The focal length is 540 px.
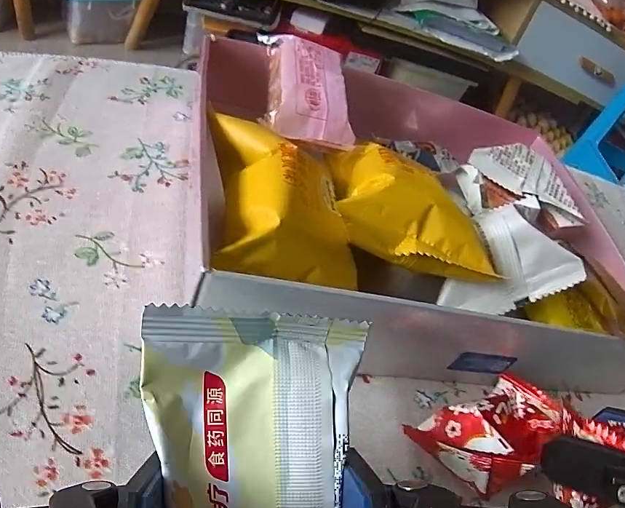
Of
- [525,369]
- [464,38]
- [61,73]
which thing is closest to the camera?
[525,369]

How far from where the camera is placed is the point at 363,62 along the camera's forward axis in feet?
3.613

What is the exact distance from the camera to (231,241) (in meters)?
0.193

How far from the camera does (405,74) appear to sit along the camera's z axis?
115.7 cm

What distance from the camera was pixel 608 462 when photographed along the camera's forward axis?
0.145 metres

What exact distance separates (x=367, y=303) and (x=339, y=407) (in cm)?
5.6

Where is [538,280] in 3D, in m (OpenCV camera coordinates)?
(0.105, 0.010, 0.237)

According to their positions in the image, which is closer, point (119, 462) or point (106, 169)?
point (119, 462)

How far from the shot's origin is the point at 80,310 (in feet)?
0.656

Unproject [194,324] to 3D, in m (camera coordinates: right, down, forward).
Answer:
(-0.029, 0.017, 0.130)

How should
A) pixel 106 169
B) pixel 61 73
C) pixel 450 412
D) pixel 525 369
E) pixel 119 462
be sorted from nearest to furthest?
pixel 119 462
pixel 450 412
pixel 525 369
pixel 106 169
pixel 61 73

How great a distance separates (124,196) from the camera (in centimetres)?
25.3

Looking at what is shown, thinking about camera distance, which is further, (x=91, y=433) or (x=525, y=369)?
(x=525, y=369)

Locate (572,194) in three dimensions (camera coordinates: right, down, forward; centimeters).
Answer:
(17.8, -4.5, 34.1)

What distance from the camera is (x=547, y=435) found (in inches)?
6.71

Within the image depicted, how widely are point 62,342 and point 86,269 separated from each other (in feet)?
0.126

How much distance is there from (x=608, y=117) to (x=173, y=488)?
4.231 ft

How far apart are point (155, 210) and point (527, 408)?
0.185 metres

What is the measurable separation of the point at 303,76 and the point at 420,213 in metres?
0.106

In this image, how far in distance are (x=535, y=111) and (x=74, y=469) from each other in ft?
4.818

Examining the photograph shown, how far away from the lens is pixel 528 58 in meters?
1.118

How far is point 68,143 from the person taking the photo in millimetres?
268

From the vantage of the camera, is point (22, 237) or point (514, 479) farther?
point (22, 237)
